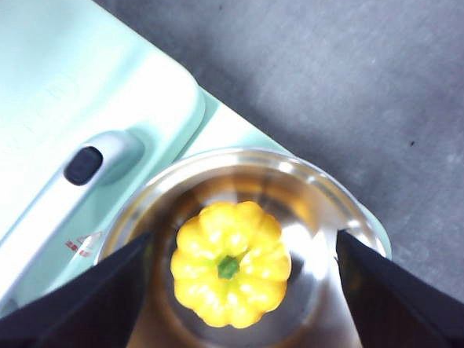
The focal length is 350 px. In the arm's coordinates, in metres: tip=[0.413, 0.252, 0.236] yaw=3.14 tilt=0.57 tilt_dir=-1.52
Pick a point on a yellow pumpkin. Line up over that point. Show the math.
Yellow pumpkin: pixel (230, 264)
Spot straight below the gripper: (249, 237)
Gap right in the picture: about -0.011 m
Gap up in the picture: about -0.016 m
Picture right, in the arm's axes = (cos(yaw), sin(yaw)) = (cos(3.14), sin(3.14)) = (-1.000, 0.002)
Picture up, in the arm's axes = (-sin(yaw), cos(yaw)) = (-0.002, -1.000)
Move = gap right * picture right + gap up * picture up = -0.011 * (-1.000, 0.002) + (-0.016) * (-0.002, -1.000) = (0.011, 0.016) m
Goal = tip + move = (0.413, 0.252) + (0.011, 0.016) = (0.424, 0.268) m
Distance to move = sqrt(0.011^2 + 0.016^2) = 0.019 m
Lined up to begin with (within 0.02 m)? 0.019 < 0.02, so yes
